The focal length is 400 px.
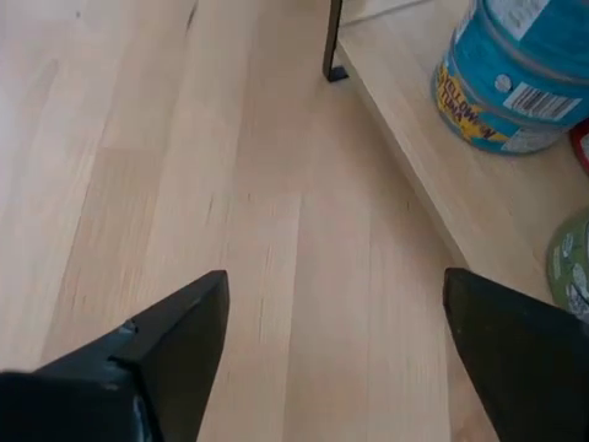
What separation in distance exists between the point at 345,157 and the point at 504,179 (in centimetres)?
10.0

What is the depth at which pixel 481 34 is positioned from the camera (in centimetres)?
18.6

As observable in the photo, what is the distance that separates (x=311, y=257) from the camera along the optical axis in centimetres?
25.2

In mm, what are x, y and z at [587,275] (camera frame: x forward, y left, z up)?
(183, -135, -25)

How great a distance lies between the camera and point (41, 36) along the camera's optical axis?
30.3 cm

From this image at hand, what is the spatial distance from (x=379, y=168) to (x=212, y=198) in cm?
11.4

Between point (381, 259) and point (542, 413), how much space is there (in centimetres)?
18.3

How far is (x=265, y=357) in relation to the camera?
0.231 metres

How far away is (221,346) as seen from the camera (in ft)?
0.319

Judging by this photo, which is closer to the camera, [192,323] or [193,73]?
[192,323]

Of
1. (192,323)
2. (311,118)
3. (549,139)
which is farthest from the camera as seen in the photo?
(311,118)

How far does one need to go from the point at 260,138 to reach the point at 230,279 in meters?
0.100

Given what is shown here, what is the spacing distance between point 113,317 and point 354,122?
0.202 meters

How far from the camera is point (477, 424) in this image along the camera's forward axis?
0.222 meters

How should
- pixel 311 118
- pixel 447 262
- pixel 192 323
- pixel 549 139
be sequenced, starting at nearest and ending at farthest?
pixel 192 323 < pixel 549 139 < pixel 447 262 < pixel 311 118

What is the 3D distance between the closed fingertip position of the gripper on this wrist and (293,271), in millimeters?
140

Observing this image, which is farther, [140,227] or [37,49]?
[37,49]

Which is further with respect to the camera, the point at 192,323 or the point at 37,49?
the point at 37,49

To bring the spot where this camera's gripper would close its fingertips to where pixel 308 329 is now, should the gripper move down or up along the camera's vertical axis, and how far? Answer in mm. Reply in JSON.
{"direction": "down", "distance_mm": 45}

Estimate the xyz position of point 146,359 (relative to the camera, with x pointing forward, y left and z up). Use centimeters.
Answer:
(6.2, 2.3, -2.2)

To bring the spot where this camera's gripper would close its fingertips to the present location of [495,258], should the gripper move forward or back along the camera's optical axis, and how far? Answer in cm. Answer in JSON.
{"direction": "forward", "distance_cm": 10.4}

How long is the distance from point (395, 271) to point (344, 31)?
157mm

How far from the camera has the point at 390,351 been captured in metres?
0.234

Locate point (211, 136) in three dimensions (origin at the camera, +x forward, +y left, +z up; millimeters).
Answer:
(279, 57, 58)

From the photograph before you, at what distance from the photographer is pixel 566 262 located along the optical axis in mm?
197

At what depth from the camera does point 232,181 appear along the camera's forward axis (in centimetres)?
26.8

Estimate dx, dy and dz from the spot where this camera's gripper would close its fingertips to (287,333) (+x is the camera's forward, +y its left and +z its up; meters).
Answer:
(0.127, 0.015, -0.047)
